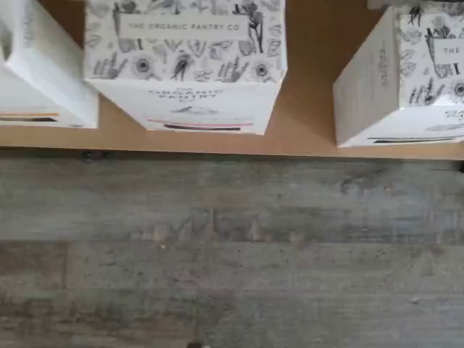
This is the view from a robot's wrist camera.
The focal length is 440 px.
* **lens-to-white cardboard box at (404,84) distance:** 26 centimetres
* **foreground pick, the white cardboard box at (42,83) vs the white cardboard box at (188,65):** the white cardboard box at (188,65)
